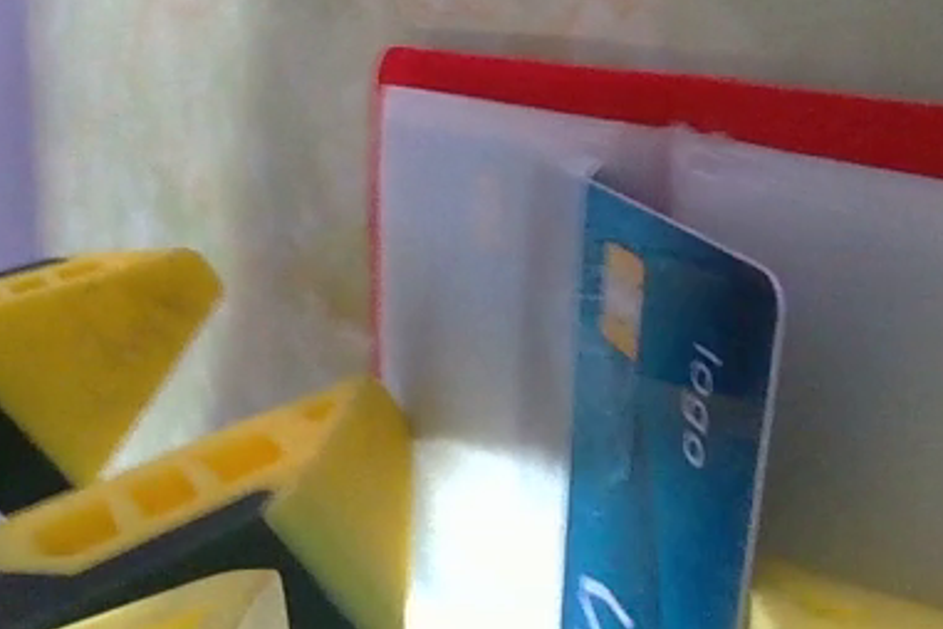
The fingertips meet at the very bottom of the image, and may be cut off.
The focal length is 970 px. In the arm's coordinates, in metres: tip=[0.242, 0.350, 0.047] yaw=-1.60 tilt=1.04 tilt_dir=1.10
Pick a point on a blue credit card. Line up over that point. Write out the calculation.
Blue credit card: at (674, 531)
Where the gripper would land: (641, 569)
Error right in the image ≈ 0.005 m
Error up in the image ≈ 0.005 m
Image right, in the arm's axes = (cos(yaw), sin(yaw)) = (cos(-1.60), sin(-1.60)) = (-0.029, -1.000)
Image up, in the arm's axes = (-sin(yaw), cos(yaw)) = (1.000, -0.029)
Move = error right × image right + error up × image up = 0.005 × (-0.029, -1.000) + 0.005 × (1.000, -0.029) = (0.005, -0.005) m
New position = tip + move = (0.242, 0.350) + (0.005, -0.005) = (0.247, 0.345) m
Length of the move = √(0.005² + (-0.005)²) = 0.007 m
Lined up before the move (within 0.02 m)? 0.007 < 0.02, so yes
